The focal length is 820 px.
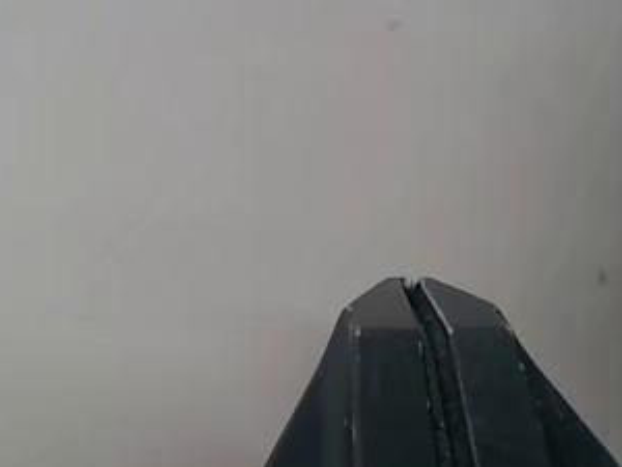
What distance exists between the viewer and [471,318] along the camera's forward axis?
77 millimetres

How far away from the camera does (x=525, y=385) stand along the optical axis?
0.069 metres

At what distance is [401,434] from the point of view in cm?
6.4

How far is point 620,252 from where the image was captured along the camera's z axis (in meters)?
0.120

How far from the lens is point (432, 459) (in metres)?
0.063

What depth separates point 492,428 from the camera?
0.065 meters

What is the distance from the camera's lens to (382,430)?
64 mm
